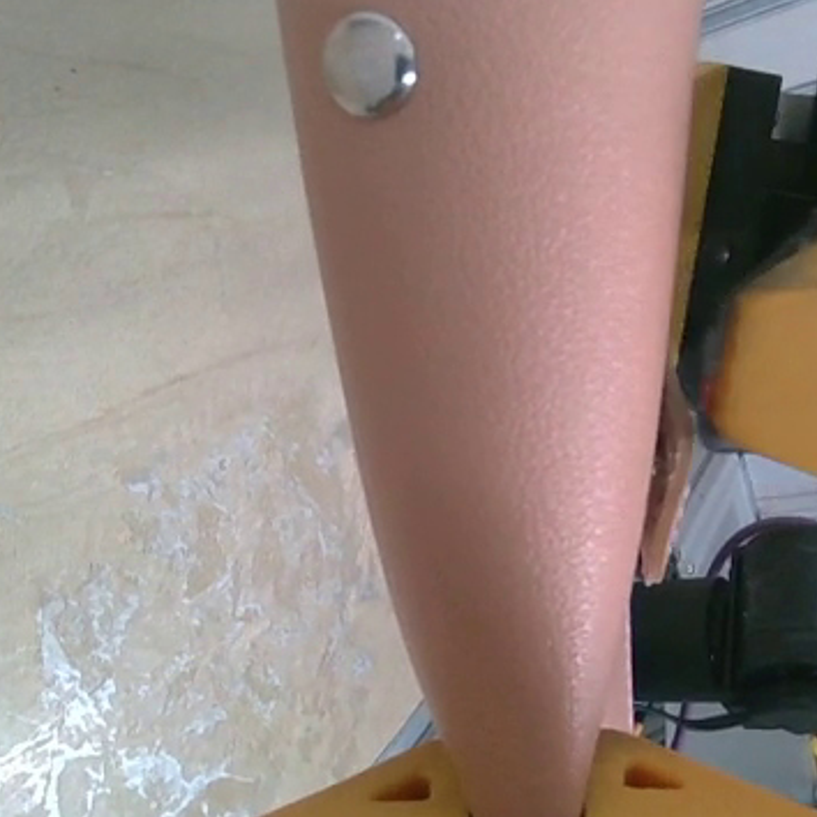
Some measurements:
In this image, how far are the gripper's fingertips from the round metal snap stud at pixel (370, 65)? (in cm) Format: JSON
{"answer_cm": 6.9}
